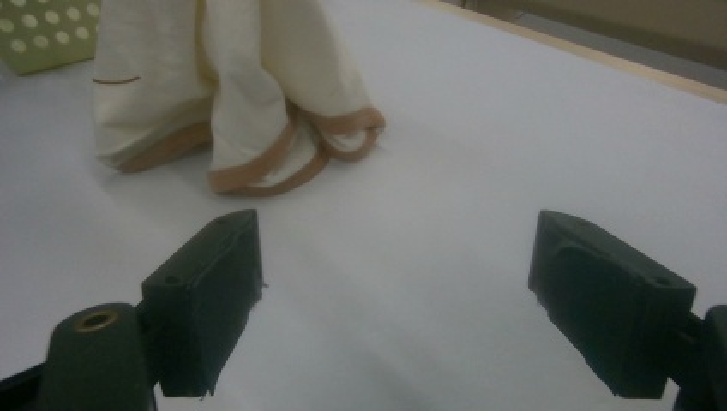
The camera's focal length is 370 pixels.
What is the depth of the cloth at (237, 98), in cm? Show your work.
Actual size ≈ 14.7 cm
Edges: (95, 98), (369, 98)
Size in pixels = 369 − 95 = 274 px
Distance from the camera = focal length × actual size / size in pixels = 370 × 14.7 / 274 = 19.9 cm
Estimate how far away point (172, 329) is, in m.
0.066
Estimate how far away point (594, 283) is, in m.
0.073
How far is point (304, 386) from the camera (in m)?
0.143
